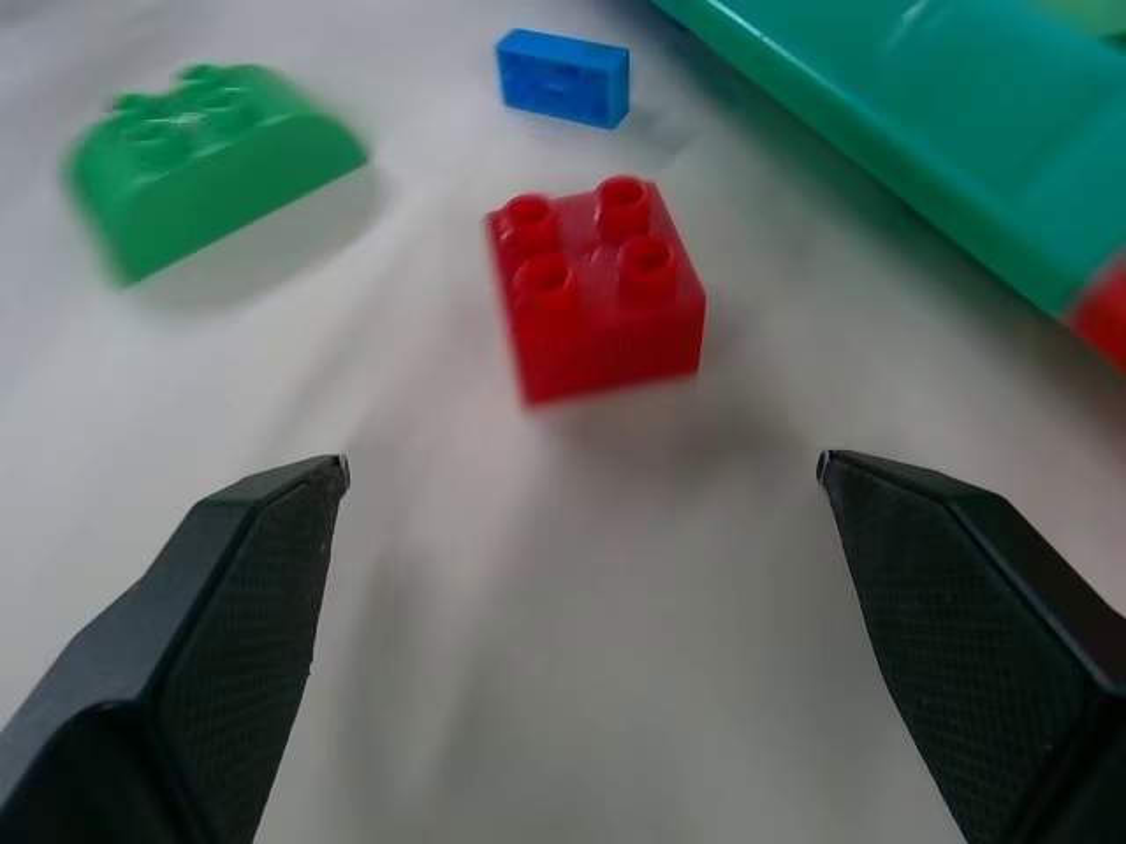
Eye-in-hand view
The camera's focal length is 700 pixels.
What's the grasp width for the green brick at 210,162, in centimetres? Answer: 3.4 cm.
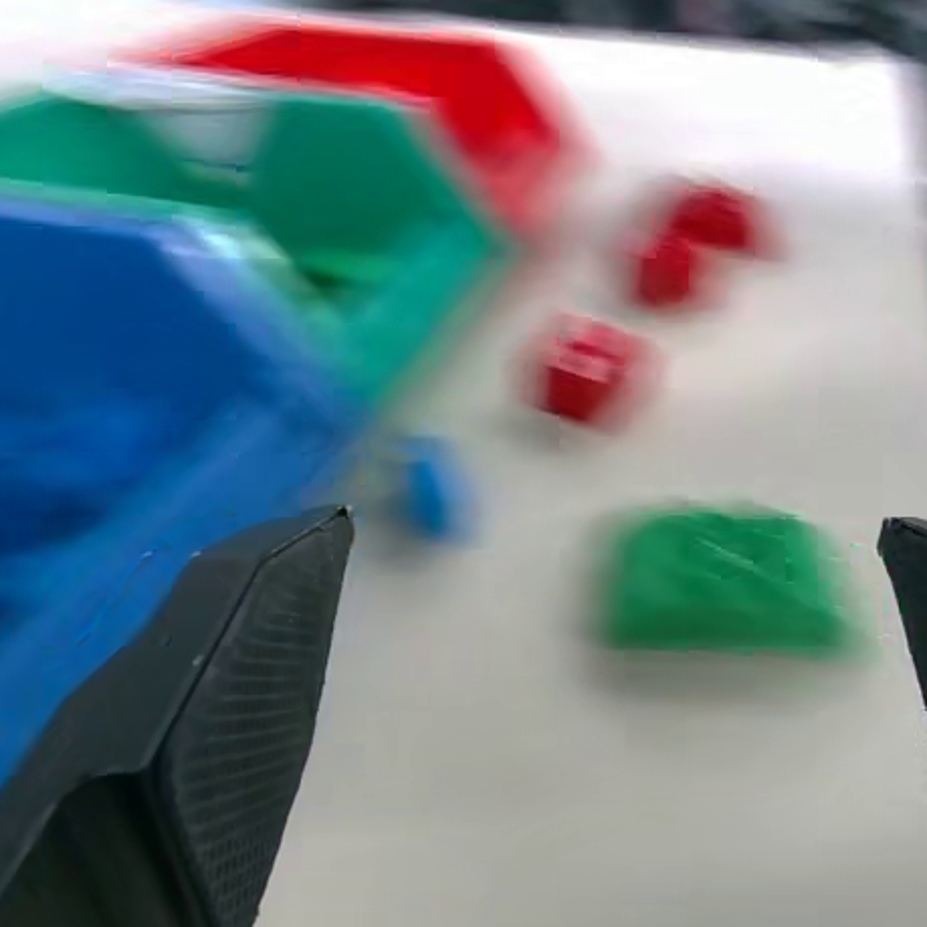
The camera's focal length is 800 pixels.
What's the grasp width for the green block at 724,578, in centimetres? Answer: 3.7 cm.
